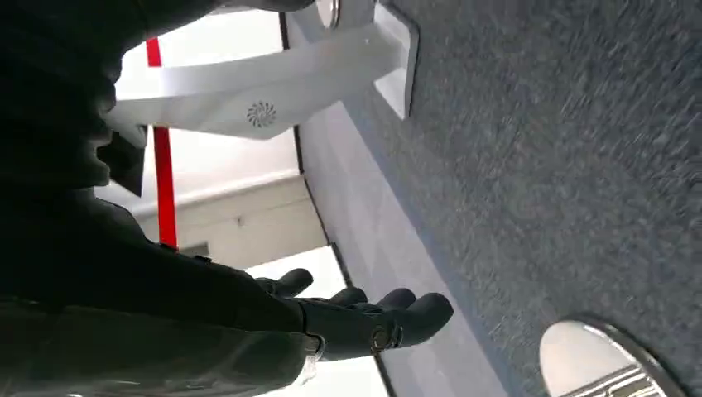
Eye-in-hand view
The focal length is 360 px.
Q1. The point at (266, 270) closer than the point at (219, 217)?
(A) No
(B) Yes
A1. B

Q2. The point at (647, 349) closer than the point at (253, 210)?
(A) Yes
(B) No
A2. A

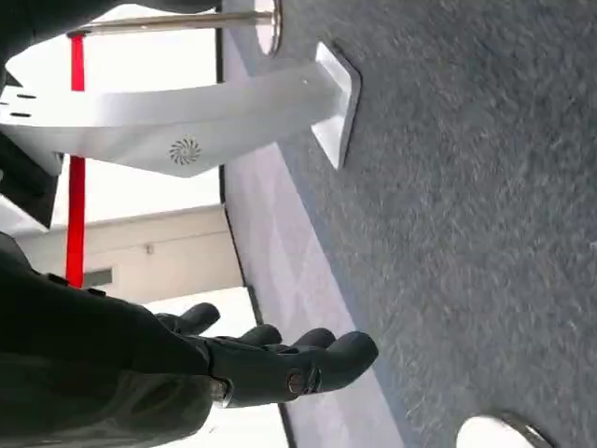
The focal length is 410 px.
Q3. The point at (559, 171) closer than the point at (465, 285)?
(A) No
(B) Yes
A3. B

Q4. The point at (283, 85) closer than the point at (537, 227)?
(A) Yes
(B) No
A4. B

